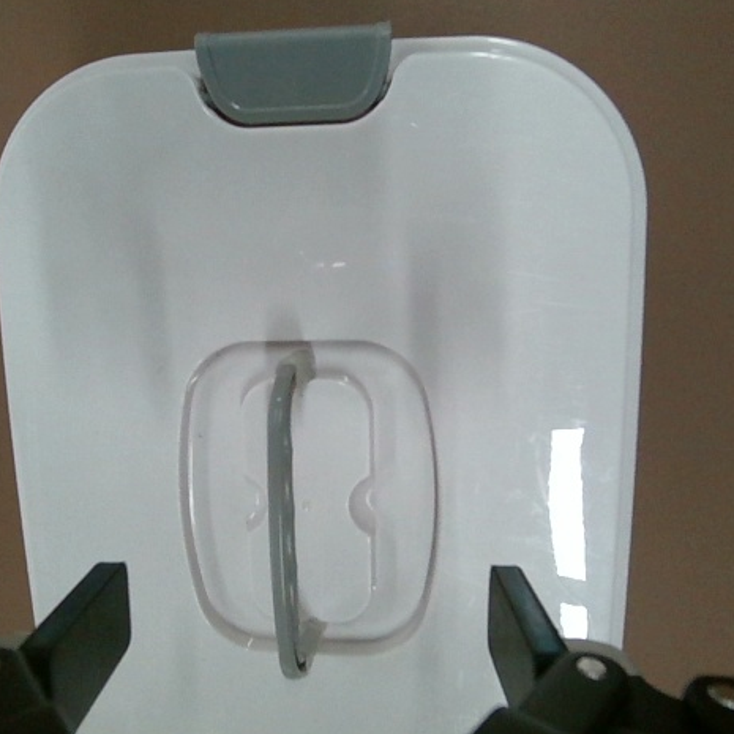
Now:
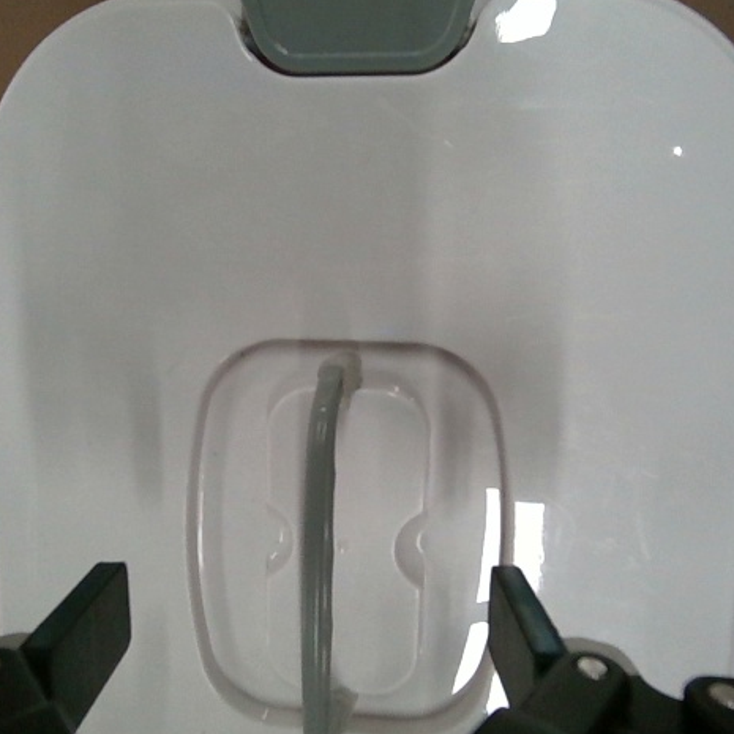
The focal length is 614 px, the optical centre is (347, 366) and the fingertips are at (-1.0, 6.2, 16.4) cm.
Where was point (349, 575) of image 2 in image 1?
[312, 528]
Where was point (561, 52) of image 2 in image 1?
[459, 102]
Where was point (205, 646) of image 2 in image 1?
[201, 590]
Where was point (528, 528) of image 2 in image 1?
[454, 484]
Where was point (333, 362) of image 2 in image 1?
[287, 361]
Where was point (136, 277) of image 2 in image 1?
[127, 295]
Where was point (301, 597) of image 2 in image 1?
[271, 553]
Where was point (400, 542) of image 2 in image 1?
[352, 500]
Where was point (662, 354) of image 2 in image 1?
[551, 342]
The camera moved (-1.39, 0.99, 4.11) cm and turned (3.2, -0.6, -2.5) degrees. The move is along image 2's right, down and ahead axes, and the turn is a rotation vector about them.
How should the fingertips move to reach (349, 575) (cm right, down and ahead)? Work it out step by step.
Match in image 1: (312, 528)
Lens distortion: small
Without the rotation = (312, 528) rotated by (-3.2, 0.6, 2.5) degrees = (310, 564)
Disparity in x = 310 - 349 = -39 px
Pixels from centre = 310 - 347 = -37 px
Depth = (focal length · move right - pixels from centre · move ahead) / disparity = (614 · (-1.39) - (-37) · 4.11) / (-39) = (-853.46 - (-152.07)) / (-39) = -701.39 / (-39) = 18.0 cm
Right of the camera = (x - centre x) · depth / focal length = (349 - 347) · 18.0 / 614 = 0.1 cm
Down from the camera = (y - centre y) · depth / focal length = (575 - 366) · 18.0 / 614 = 6.1 cm
From the fingertips = (right, down, depth) - fingertips = (0.1, 6.1, 18.0) - (-1.0, 6.2, 16.4) = (1.1, -0.1, 1.6) cm
Would closing now pinch that exact spot? no
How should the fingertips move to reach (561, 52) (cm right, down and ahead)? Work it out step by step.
Match in image 1: (459, 102)
Lens distortion: small
Without the rotation = (459, 102) rotated by (-3.2, 0.6, 2.5) degrees = (474, 146)
Disparity in y = 146 - 52 = 94 px
Pixels from centre = 146 - 366 = -220 px
Depth = (focal length · move down - pixels from centre · move ahead) / disparity = (614 · 0.99 - (-220) · 4.11) / 94 = (607.86 - (-904.2)) / 94 = 1512.06 / 94 = 16.1 cm
Right of the camera = (x - centre x) · depth / focal length = (561 - 347) · 16.1 / 614 = 5.6 cm
Down from the camera = (y - centre y) · depth / focal length = (52 - 366) · 16.1 / 614 = -8.2 cm
From the fingertips = (right, down, depth) - fingertips = (5.6, -8.2, 16.1) - (-1.0, 6.2, 16.4) = (6.6, -14.4, -0.3) cm
Would closing now pinch that exact spot? no
